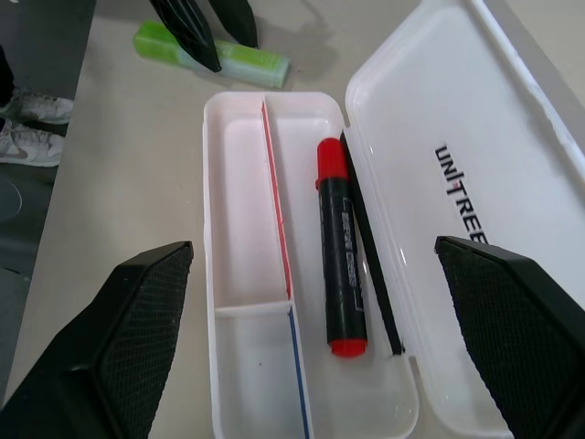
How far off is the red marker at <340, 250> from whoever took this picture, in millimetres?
191
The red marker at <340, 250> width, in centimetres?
1.9
